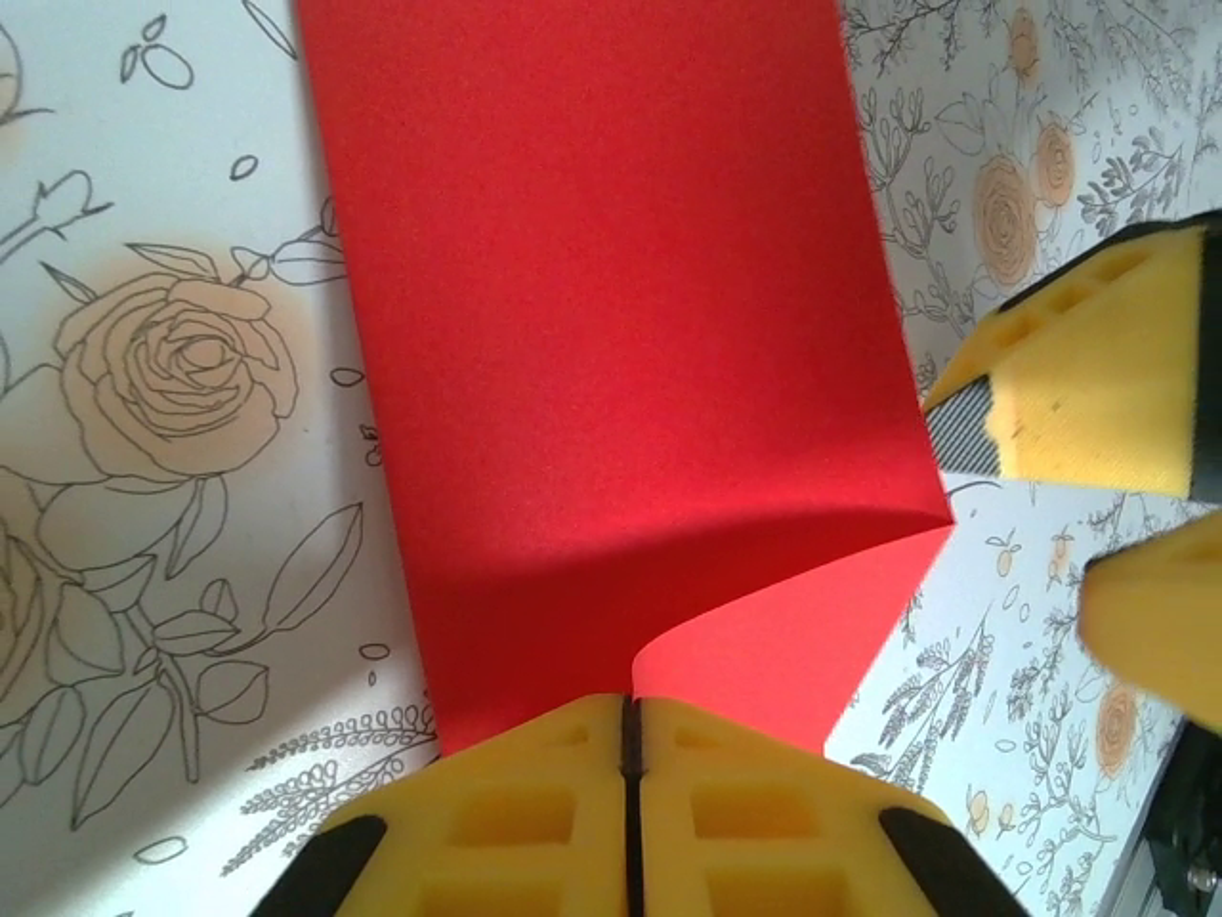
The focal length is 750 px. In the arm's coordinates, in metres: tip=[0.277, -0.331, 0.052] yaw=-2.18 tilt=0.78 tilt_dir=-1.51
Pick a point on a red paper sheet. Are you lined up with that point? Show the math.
Red paper sheet: pixel (638, 367)
Going straight down, the gripper lands at: (523, 683)
Error right in the image ≈ 0.022 m
Error up in the image ≈ 0.049 m
Image right, in the arm's axes = (cos(yaw), sin(yaw)) = (cos(-2.18), sin(-2.18)) = (-0.572, -0.820)
Image up, in the arm's axes = (-sin(yaw), cos(yaw)) = (0.820, -0.572)
Move = error right * image right + error up * image up = 0.022 * (-0.572, -0.820) + 0.049 * (0.820, -0.572) = (0.028, -0.046) m
New position = tip + move = (0.277, -0.331) + (0.028, -0.046) = (0.305, -0.377) m
Length of the move = sqrt(0.028^2 + (-0.046)^2) = 0.054 m
Lined up (within 0.02 m)? 0.054 >= 0.02, so no
